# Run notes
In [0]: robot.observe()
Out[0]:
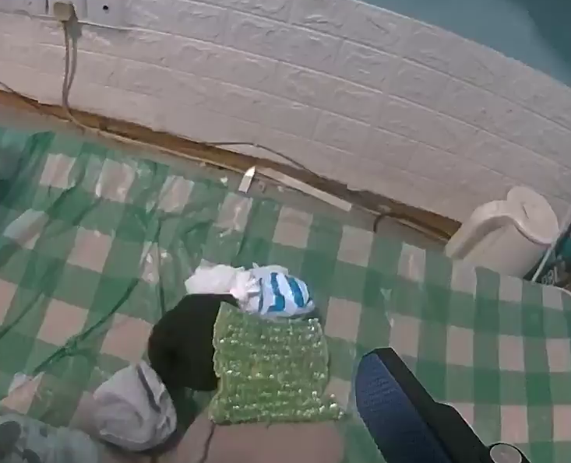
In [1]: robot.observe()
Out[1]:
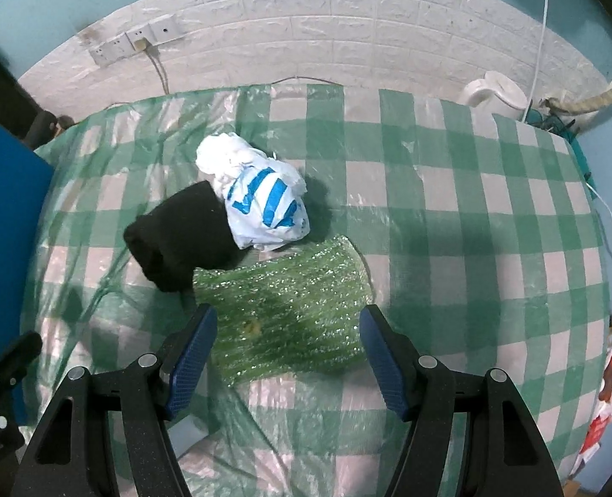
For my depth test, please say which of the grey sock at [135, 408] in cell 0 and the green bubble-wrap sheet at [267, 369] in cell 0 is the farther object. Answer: green bubble-wrap sheet
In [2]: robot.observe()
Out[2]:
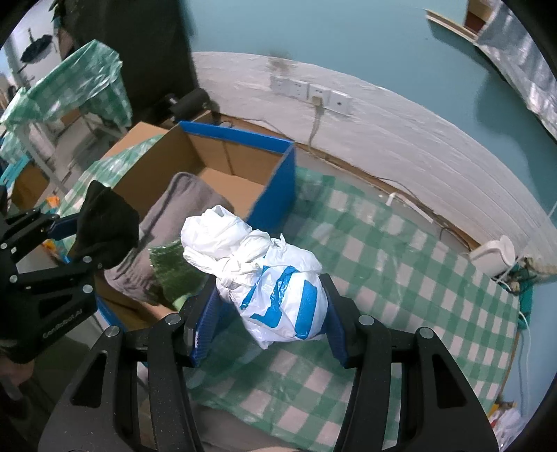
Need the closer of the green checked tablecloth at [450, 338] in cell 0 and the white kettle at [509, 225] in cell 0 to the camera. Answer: green checked tablecloth
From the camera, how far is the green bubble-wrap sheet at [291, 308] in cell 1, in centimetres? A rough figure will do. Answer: 16
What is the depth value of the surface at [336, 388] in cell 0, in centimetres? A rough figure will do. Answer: 36
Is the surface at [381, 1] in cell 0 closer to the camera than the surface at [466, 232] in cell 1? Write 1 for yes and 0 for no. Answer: 0
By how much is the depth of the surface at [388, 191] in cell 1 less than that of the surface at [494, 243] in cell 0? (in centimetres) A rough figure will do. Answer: 59
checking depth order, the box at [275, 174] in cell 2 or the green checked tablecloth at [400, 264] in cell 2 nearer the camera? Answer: box
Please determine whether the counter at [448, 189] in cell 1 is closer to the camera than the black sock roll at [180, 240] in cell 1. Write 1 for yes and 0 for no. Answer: 0
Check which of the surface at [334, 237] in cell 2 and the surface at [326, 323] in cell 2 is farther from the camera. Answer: surface at [334, 237] in cell 2
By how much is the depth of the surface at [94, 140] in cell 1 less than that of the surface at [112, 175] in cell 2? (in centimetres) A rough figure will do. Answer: 24
